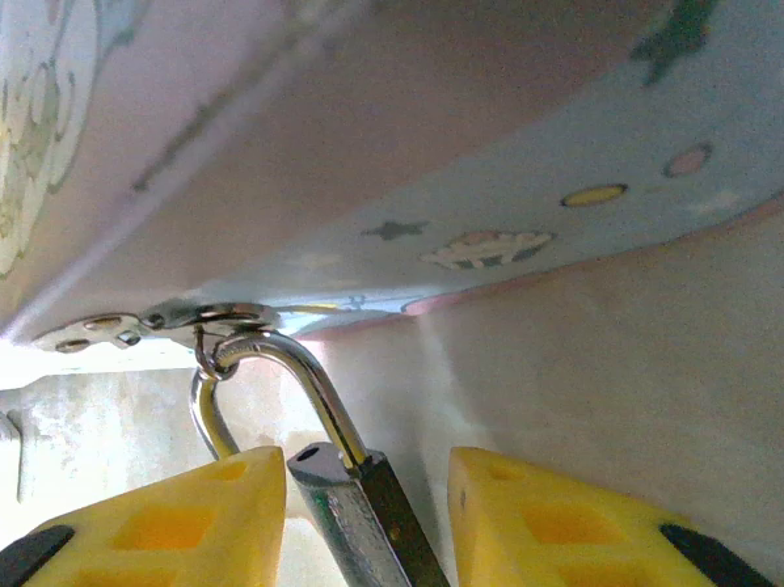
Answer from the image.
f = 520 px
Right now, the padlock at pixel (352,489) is 0.005 m from the gripper tips.
